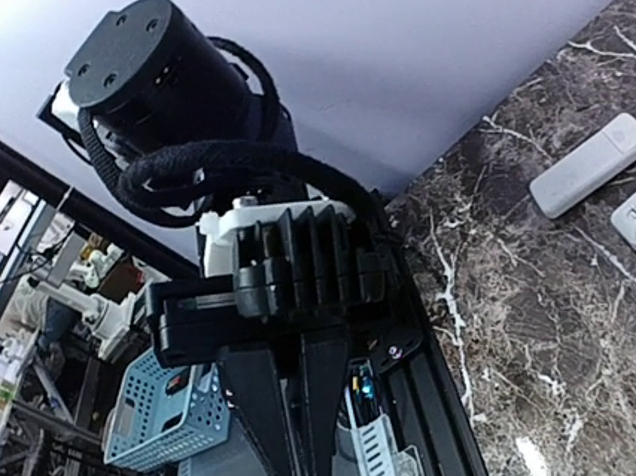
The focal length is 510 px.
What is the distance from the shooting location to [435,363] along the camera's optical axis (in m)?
0.491

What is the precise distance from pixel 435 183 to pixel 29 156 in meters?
0.582

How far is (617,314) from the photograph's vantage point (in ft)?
1.193

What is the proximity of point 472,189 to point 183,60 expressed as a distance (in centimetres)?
47.7

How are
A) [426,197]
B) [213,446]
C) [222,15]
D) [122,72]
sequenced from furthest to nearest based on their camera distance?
[213,446]
[426,197]
[222,15]
[122,72]

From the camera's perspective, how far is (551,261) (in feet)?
1.468

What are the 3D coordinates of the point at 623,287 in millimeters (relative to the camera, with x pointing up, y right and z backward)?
(-38, 254, -371)

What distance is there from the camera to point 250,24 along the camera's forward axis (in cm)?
60.1

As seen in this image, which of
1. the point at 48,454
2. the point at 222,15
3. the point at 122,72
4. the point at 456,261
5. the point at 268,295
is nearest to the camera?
the point at 268,295

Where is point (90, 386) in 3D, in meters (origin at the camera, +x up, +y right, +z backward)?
(-0.936, -1.480, -2.977)

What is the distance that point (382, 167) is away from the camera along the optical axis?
72.5 centimetres

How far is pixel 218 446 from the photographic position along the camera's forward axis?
2.294 ft

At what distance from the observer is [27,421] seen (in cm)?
259.7

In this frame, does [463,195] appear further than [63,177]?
No

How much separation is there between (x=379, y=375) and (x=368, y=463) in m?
0.100

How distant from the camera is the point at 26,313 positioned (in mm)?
2916

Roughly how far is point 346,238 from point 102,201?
689mm

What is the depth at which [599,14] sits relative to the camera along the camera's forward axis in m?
0.577

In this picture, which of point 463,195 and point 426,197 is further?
point 426,197

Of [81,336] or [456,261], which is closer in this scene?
[456,261]

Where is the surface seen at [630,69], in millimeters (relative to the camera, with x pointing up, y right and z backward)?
(199, 353, -486)

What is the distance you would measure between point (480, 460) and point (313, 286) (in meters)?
0.348

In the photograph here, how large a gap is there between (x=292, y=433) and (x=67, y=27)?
2.008 feet
